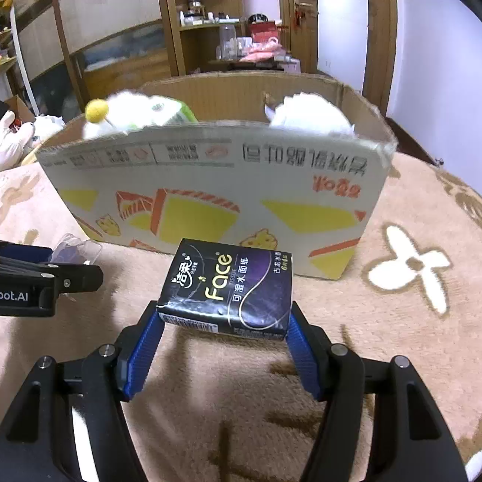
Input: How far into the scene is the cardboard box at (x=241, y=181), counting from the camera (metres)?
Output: 0.109
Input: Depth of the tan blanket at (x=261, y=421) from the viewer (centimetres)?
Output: 10.4
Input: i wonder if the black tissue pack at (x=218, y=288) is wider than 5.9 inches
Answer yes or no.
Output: no
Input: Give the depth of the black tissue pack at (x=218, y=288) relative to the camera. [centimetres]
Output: 10.8
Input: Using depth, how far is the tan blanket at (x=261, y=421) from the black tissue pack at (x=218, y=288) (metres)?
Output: 0.085
